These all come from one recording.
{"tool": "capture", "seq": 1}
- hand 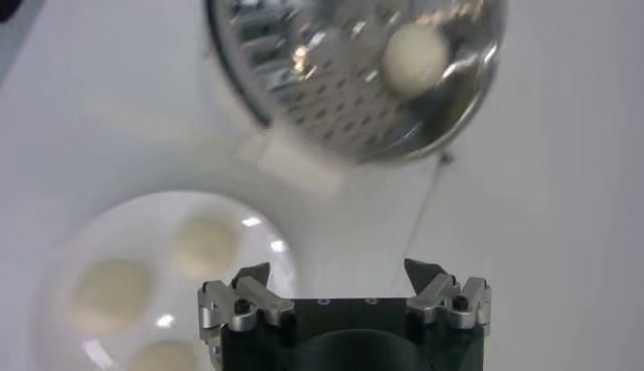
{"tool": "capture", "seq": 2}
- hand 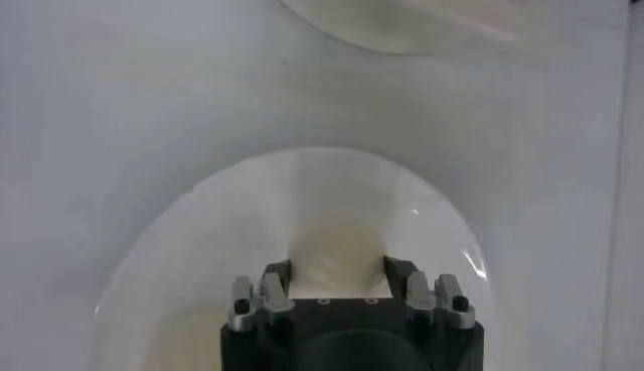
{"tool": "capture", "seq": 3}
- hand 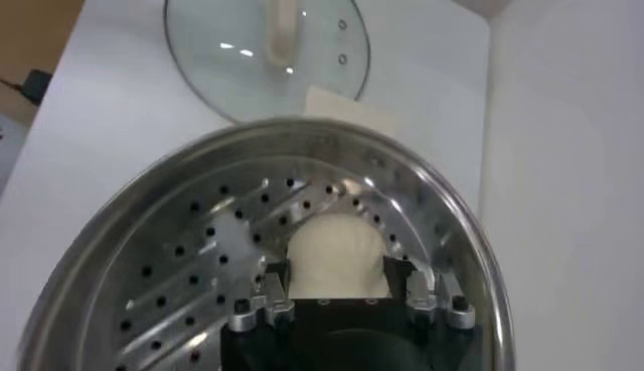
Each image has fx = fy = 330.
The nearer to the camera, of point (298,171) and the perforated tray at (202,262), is the perforated tray at (202,262).
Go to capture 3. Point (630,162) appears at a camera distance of 0.374 m.
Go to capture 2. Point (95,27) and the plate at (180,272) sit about 0.178 m from each other.
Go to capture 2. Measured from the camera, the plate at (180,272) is 0.231 m away.
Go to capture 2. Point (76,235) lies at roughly 0.222 m from the camera.
